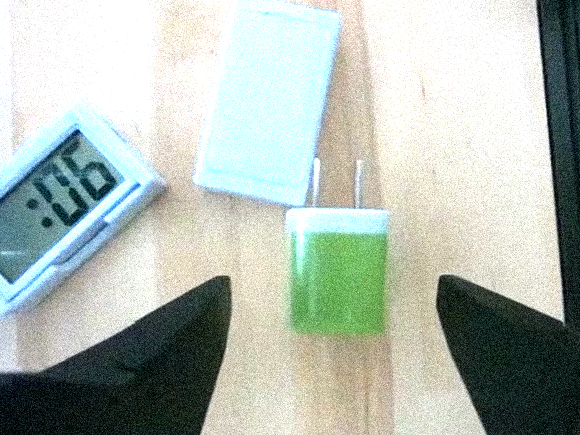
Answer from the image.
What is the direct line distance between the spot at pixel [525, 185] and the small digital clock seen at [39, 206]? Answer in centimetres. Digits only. 15.8
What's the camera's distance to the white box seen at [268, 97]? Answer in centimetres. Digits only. 11.7
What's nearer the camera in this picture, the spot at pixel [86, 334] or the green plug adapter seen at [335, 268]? green plug adapter seen at [335, 268]
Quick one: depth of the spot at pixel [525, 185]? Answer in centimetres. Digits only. 13.3
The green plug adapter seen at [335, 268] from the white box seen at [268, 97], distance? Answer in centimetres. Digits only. 5.5
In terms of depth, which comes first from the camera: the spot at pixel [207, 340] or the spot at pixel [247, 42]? spot at pixel [207, 340]
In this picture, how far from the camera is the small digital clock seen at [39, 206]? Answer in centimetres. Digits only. 11.9
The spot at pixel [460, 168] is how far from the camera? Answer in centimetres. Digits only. 13.3
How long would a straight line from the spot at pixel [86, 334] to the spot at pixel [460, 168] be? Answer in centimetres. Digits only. 13.7
